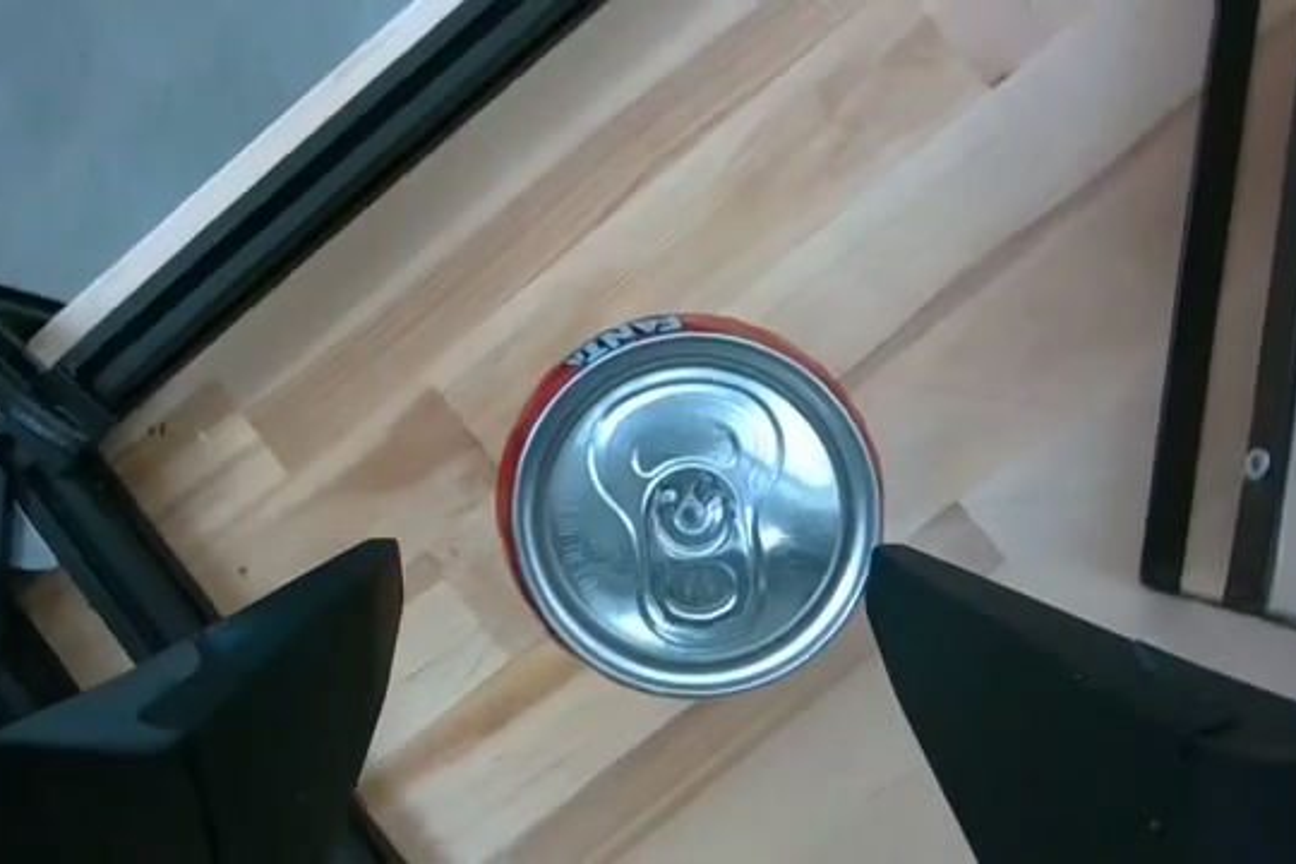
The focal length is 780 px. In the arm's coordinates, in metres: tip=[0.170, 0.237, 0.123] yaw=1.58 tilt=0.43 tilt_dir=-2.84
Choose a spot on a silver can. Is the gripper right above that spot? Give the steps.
Silver can: at (690, 505)
Going straight down, the gripper lands at: (639, 569)
Error right in the image ≈ 0.008 m
Error up in the image ≈ 0.010 m
Image right, in the arm's axes = (cos(yaw), sin(yaw)) = (cos(1.58), sin(1.58)) = (-0.009, 1.000)
Image up, in the arm's axes = (-sin(yaw), cos(yaw)) = (-1.000, -0.009)
Move = error right × image right + error up × image up = 0.008 × (-0.009, 1.000) + 0.010 × (-1.000, -0.009) = (-0.010, 0.008) m
Goal = tip + move = (0.170, 0.237) + (-0.010, 0.008) = (0.160, 0.245) m
Length of the move = √((-0.010)² + 0.008²) = 0.013 m
Lined up (within 0.02 m)? 0.013 < 0.02, so yes
